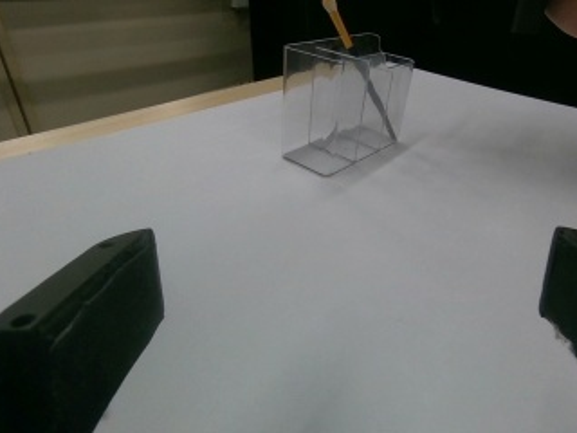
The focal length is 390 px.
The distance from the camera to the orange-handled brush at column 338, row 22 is 35.4 cm.
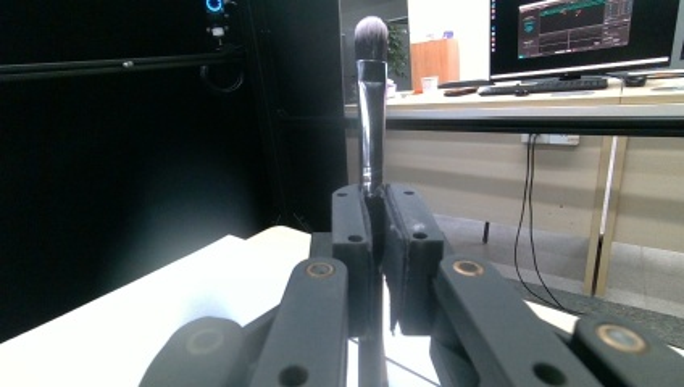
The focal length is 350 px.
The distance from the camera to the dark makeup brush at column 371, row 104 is 9.1 cm.
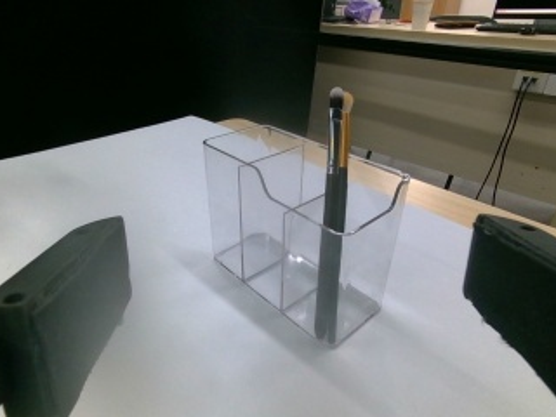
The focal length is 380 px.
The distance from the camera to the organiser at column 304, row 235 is 20.6 cm.
